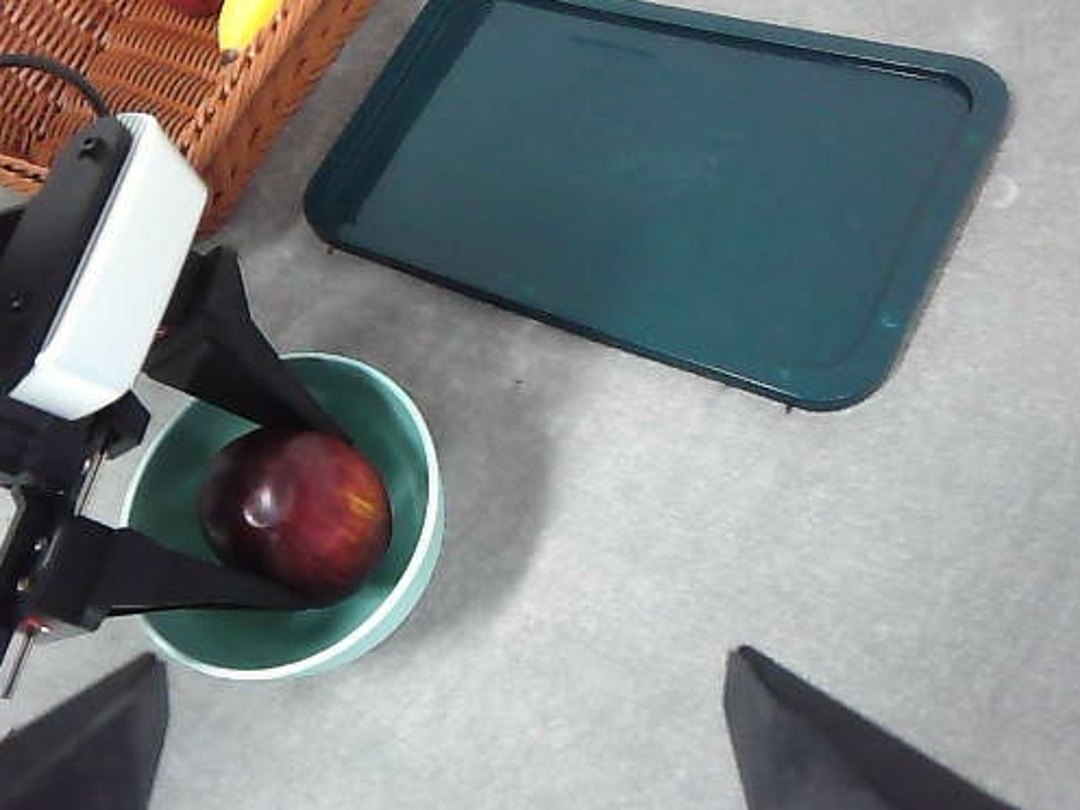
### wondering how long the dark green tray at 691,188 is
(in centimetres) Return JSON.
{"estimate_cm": 27.0}

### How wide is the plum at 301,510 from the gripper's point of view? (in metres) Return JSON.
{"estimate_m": 0.064}

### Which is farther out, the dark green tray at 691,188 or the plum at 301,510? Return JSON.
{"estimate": "dark green tray"}

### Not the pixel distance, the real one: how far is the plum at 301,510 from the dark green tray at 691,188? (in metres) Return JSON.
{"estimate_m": 0.215}

